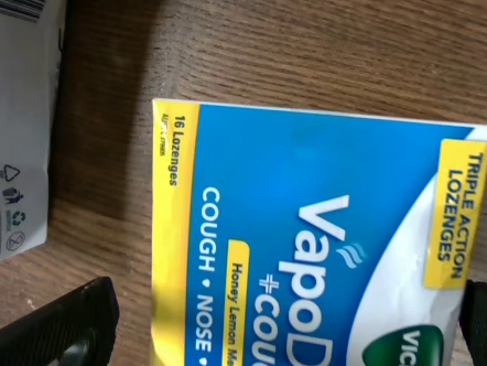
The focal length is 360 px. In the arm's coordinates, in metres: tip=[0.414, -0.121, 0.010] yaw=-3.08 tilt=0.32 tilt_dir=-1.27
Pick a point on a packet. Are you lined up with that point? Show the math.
Packet: pixel (316, 204)
Where the gripper would land: (296, 297)
Gap right in the picture ≈ 0.006 m
Gap up in the picture ≈ 0.028 m
Picture right, in the arm's axes = (cos(yaw), sin(yaw)) = (cos(-3.08), sin(-3.08)) = (-0.998, -0.062)
Picture up, in the arm's axes = (-sin(yaw), cos(yaw)) = (0.062, -0.998)
Move = gap right * picture right + gap up * picture up = 0.006 * (-0.998, -0.062) + 0.028 * (0.062, -0.998) = (-0.004, -0.028) m
Target = tip + move = (0.414, -0.121) + (-0.004, -0.028) = (0.410, -0.149) m
Distance to move = sqrt((-0.004)^2 + (-0.028)^2) = 0.028 m
Lined up (within 0.02 m)? 0.028 >= 0.02, so no
